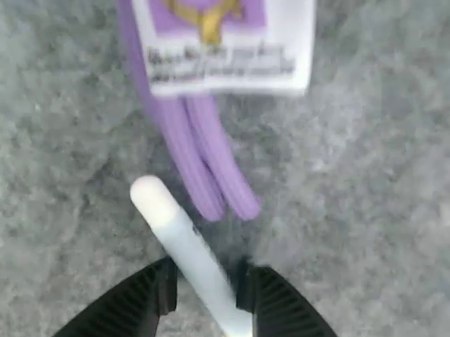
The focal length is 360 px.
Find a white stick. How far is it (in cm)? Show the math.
Position in the image: (179, 234)
Edges: (186, 279), (217, 260)
Apparent size = √((217 - 186)² + (279 - 260)²) = 36 px
Real size ≈ 1.3 cm
Distance = focal length × real size / apparent size = 360 × 1.3 / 36 = 13.0 cm
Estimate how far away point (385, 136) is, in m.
0.111
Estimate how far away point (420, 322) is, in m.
0.141
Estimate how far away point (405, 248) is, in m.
0.127
